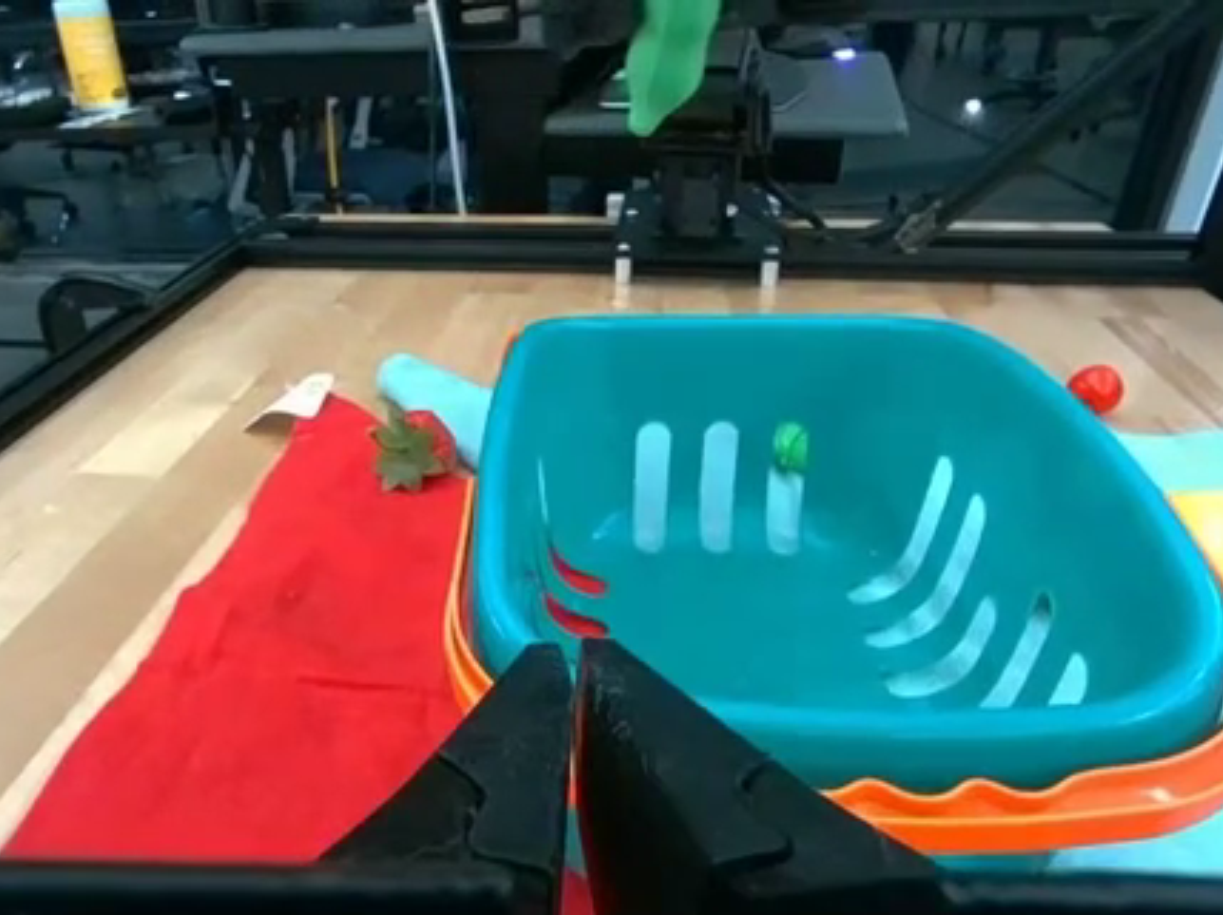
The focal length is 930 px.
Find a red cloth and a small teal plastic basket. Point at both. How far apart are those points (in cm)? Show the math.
Red cloth: pixel (286, 711), depth ~ 29.7 cm
Small teal plastic basket: pixel (930, 608), depth ~ 31.5 cm
Difference in the image plane ~ 21.9 cm
Depth difference = 31.5 - 29.7 = 1.8 cm
Total distance = sqrt(difference in the image plane**2 + depth difference**2) = sqrt(21.9**2 + 1.8**2) = 22.0 cm
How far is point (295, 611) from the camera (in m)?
0.34
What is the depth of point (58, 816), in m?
0.26
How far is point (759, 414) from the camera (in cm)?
36.0
